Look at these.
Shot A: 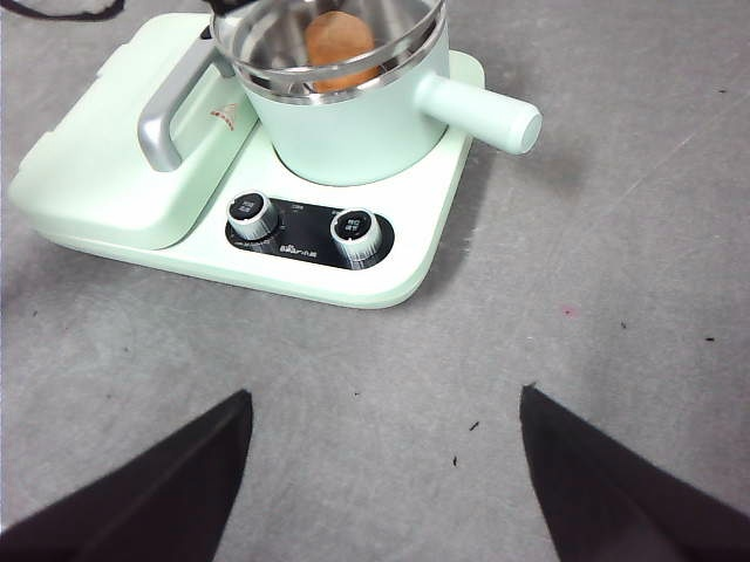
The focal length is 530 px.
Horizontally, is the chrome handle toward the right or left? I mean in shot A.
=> left
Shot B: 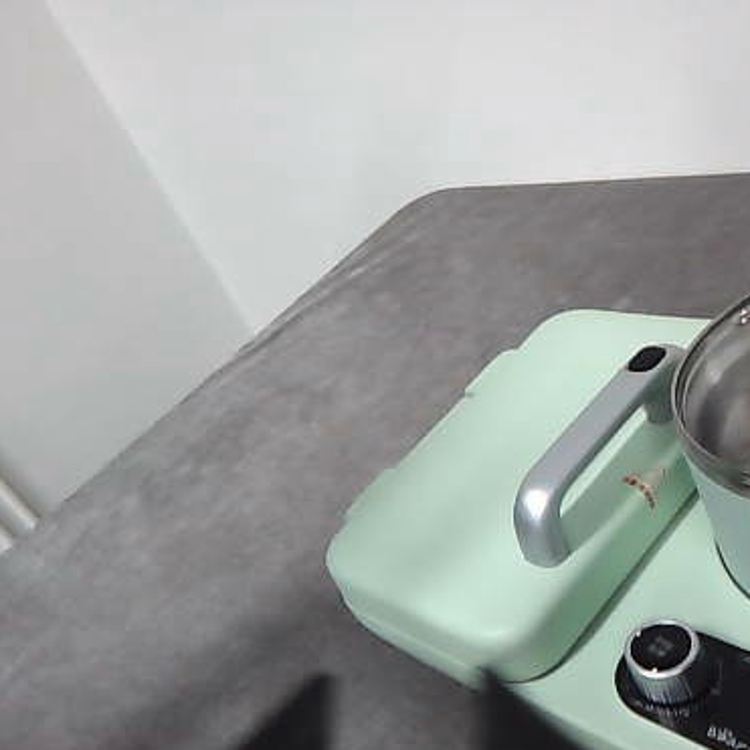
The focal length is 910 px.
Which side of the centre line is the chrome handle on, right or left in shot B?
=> right
